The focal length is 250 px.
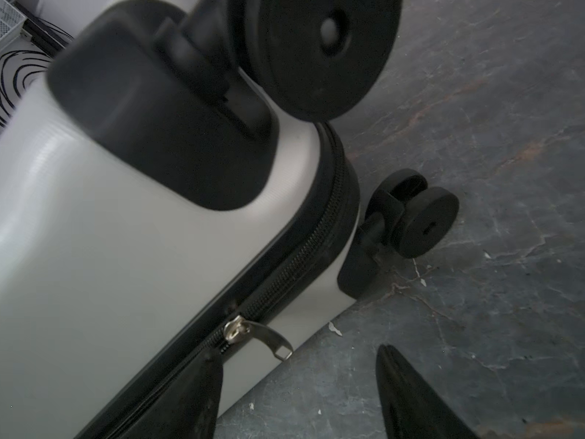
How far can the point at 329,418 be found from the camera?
0.19 m

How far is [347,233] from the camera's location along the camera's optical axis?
0.13m

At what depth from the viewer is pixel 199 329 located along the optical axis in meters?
0.12

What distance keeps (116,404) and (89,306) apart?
0.225 feet

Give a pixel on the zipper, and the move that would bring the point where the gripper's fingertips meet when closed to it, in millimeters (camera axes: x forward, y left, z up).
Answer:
(295, 259), offset (28, 1, 32)

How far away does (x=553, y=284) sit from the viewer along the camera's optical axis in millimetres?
155

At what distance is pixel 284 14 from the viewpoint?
71 mm

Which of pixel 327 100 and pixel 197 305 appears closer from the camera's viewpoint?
pixel 327 100

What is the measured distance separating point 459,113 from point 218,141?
0.875ft

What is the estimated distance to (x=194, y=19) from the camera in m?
0.08

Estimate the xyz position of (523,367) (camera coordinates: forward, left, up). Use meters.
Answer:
(0.147, -0.142, -0.084)

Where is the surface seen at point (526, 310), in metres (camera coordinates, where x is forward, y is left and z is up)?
(0.157, -0.154, -0.056)

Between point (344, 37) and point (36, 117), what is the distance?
0.10m

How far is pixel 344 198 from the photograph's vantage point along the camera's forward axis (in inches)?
5.05

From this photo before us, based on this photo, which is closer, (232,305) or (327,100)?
(327,100)

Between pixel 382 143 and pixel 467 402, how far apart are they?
9.30 inches

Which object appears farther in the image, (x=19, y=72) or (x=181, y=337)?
(x=19, y=72)

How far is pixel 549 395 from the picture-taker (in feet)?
0.45
